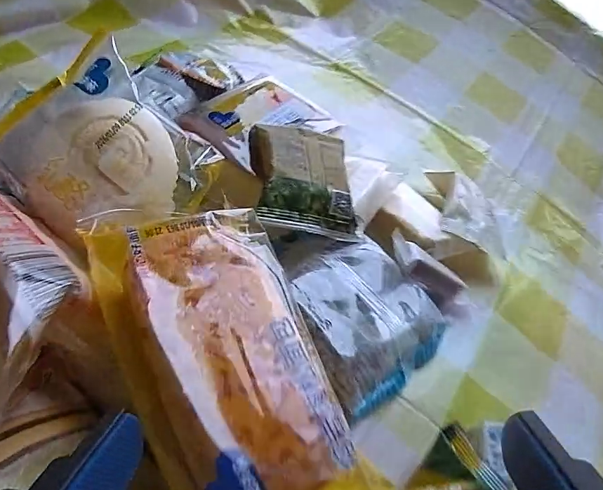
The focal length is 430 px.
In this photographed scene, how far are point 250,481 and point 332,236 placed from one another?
5.20 inches

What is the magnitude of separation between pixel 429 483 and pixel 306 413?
0.074m

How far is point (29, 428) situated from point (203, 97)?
0.208 meters

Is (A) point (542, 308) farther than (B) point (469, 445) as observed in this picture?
Yes

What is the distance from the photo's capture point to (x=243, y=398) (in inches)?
4.64

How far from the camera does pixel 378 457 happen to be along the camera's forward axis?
0.553 ft

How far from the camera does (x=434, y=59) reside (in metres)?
0.414

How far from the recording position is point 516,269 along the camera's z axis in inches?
10.99

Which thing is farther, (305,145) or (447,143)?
(447,143)

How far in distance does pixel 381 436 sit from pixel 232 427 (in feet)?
0.299

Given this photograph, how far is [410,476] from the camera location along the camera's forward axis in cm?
16.6

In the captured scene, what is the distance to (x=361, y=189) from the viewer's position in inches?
9.44

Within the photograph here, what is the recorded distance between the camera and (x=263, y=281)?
0.147m

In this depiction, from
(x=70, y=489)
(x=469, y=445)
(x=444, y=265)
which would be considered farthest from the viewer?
(x=444, y=265)

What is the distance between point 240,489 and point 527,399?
182mm

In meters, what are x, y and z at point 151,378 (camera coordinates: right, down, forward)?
(-0.047, 0.040, 0.123)

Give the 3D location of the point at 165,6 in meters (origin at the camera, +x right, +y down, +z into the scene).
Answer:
(-0.140, -0.246, 0.379)

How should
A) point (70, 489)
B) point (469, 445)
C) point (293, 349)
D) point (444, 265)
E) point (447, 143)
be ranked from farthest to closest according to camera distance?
point (447, 143)
point (444, 265)
point (469, 445)
point (293, 349)
point (70, 489)

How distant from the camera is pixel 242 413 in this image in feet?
0.377

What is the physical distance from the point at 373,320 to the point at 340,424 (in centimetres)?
7.3

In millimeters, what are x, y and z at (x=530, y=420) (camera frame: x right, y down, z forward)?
(57, 43, 91)

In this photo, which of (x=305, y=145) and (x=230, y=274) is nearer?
(x=230, y=274)

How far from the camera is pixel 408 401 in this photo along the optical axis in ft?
0.626
